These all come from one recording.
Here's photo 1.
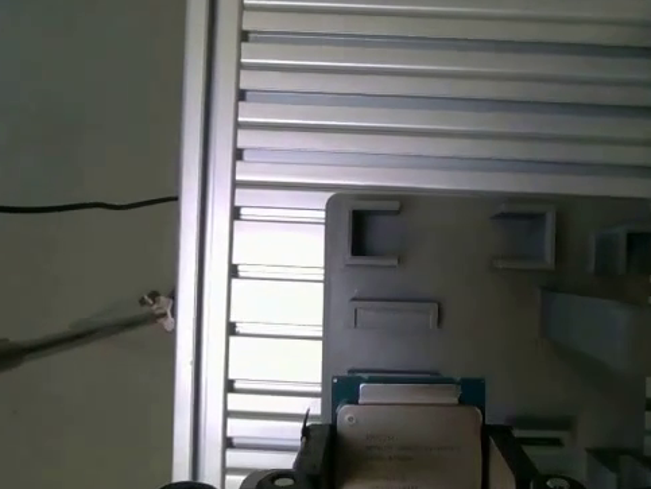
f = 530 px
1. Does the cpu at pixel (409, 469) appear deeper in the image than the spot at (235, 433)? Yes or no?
no
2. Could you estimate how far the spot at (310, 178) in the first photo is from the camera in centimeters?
roughly 36.7 cm
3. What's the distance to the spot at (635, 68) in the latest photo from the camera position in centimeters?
roughly 34.8 cm
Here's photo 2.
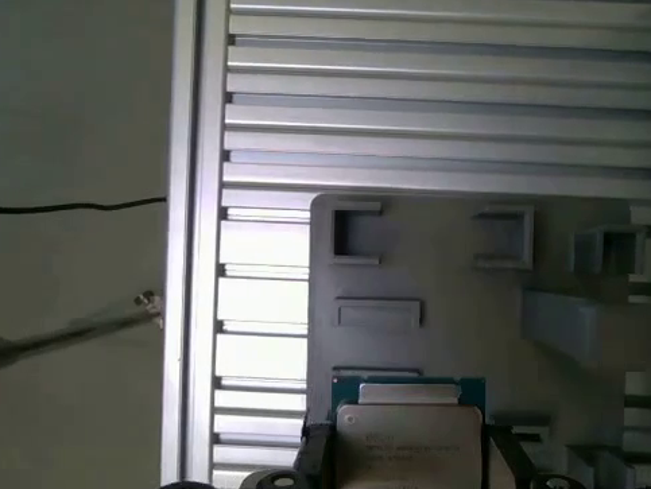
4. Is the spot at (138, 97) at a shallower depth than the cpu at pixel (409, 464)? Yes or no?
no
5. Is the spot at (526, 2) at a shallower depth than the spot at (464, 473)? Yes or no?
no
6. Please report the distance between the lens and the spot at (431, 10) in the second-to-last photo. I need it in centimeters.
roughly 36.3 cm
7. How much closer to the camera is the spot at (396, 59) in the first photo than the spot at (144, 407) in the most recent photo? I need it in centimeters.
86.2 cm
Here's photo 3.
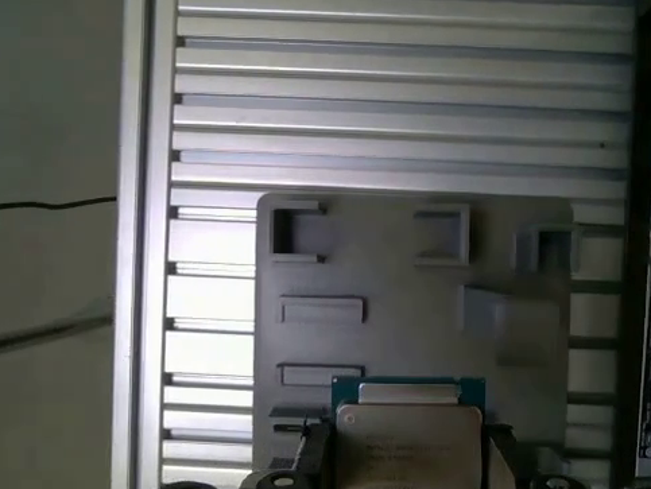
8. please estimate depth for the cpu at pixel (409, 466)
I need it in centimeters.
roughly 15.0 cm
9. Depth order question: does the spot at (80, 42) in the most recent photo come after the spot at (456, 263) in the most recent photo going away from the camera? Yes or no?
yes
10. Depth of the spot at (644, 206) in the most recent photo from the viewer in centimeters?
roughly 33.9 cm
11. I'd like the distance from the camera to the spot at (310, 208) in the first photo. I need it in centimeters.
roughly 36.6 cm
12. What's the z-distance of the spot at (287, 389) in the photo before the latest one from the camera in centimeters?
roughly 37.0 cm
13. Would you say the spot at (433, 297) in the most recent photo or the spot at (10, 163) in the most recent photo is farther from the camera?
the spot at (10, 163) in the most recent photo
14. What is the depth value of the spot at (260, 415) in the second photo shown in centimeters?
roughly 37.2 cm
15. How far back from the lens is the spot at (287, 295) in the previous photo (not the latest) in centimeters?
roughly 37.2 cm
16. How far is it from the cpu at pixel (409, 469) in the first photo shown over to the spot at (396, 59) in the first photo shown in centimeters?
roughly 28.7 cm
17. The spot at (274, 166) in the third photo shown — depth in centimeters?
roughly 38.1 cm
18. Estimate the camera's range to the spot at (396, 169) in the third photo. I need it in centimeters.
roughly 37.3 cm
